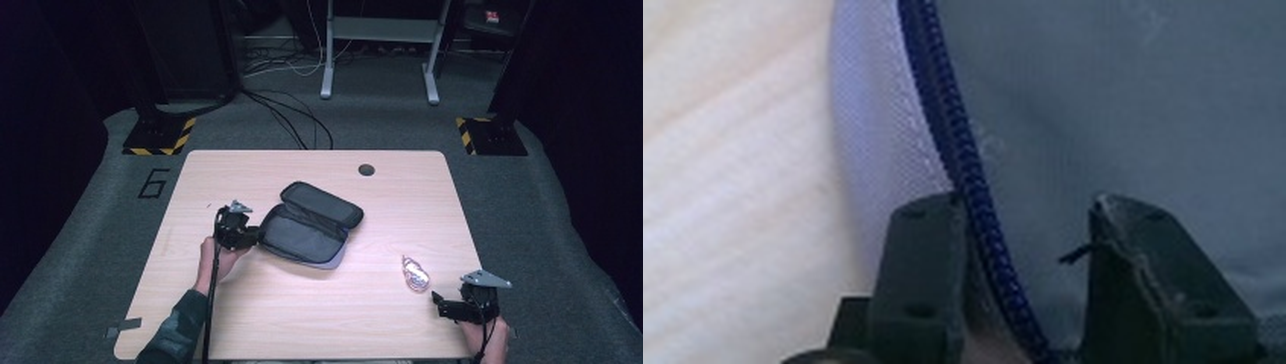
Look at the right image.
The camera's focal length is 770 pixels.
- More than 6.7 inches between the camera and the surface at x=1131, y=312? Reply YES or NO.
- NO.
- Which is the more faraway one, the surface at x=920, y=221 or the surface at x=768, y=135?
- The surface at x=768, y=135.
- When you look at this picture and think about how far things are from the camera, which would you say is nearer, the surface at x=1125, y=249 or the surface at x=1078, y=114?
- Pretty sure it's the surface at x=1125, y=249.
- does the surface at x=920, y=302 sit closer to the lens than the surface at x=1068, y=72 does
Reply YES or NO.
- YES.
